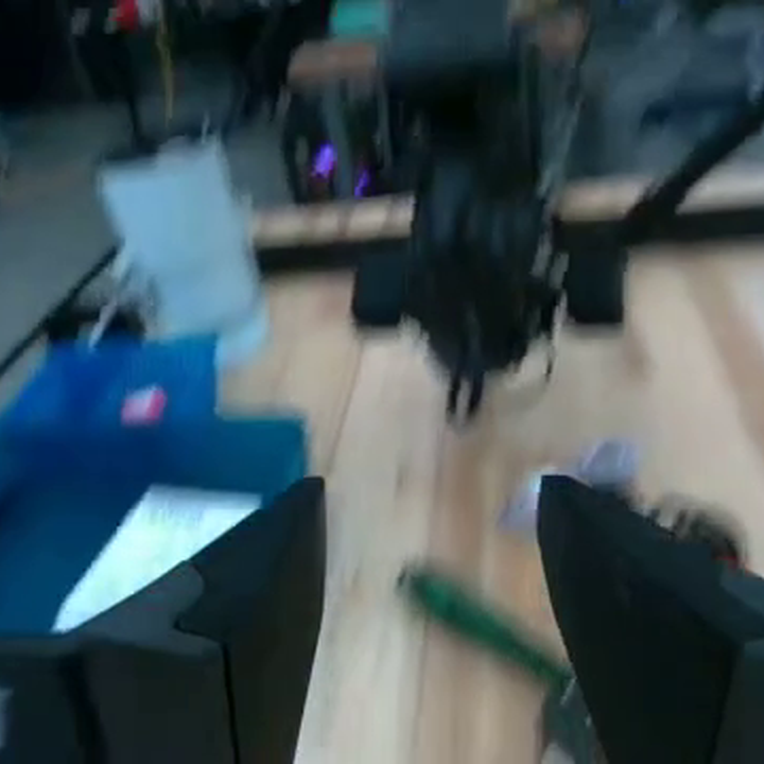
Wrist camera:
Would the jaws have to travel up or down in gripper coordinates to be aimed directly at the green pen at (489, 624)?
Down.

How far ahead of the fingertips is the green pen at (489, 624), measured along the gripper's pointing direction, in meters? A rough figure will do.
0.21 m.

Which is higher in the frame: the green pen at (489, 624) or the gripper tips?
The gripper tips.

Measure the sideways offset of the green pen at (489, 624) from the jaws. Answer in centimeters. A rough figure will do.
Right by 5 cm.

